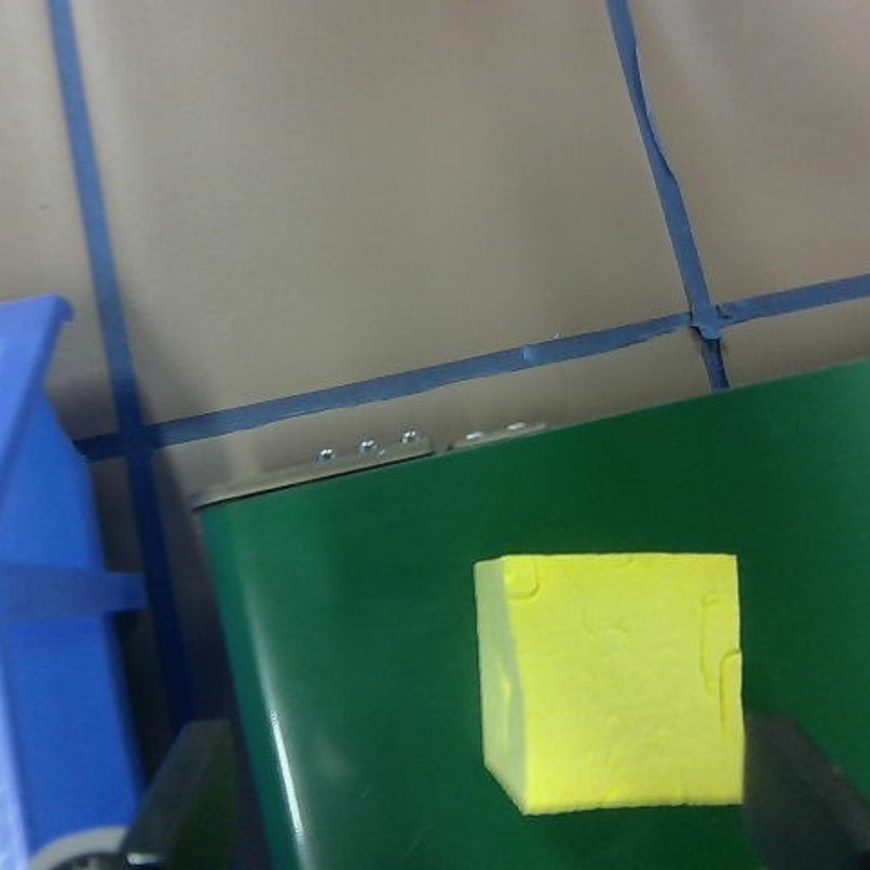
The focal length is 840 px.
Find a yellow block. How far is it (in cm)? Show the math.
Position in the image: (611, 657)
Edges: (605, 554), (617, 806)
Span in pixels = sqrt((617 - 605)**2 + (806 - 554)**2) = 252 px
Physical span ~ 5.9 cm
Distance from the camera = focal length * physical span / span in pixels = 840 * 5.9 / 252 = 19.7 cm
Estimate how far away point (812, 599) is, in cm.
26.9
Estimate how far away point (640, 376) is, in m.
0.351
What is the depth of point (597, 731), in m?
0.202
